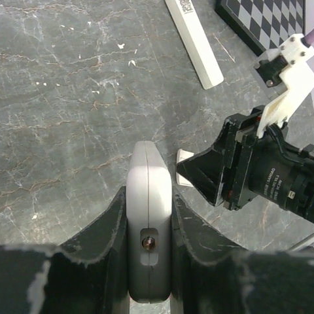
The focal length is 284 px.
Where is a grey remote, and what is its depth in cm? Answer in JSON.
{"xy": [148, 164], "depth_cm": 11.1}
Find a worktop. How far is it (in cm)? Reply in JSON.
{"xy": [3, 98], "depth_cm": 26.0}
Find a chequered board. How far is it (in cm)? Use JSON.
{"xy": [265, 20], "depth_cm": 57.9}
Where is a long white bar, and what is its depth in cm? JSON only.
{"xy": [194, 42], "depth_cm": 42.0}
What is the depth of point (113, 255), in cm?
7.9
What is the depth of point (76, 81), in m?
0.309
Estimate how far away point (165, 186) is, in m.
0.103
